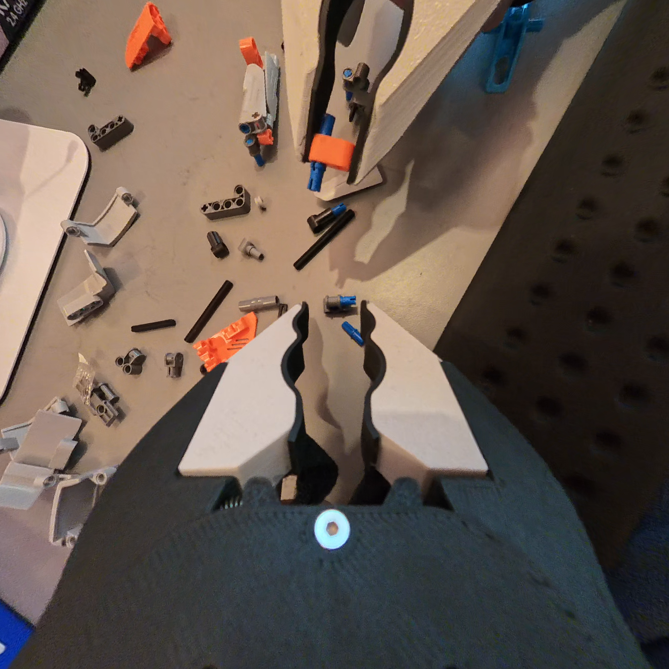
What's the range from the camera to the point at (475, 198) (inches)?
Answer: 6.1in from the camera.
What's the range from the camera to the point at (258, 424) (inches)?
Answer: 2.9in from the camera.
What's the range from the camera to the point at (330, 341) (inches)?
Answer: 6.4in from the camera.
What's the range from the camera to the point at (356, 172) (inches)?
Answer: 3.9in from the camera.
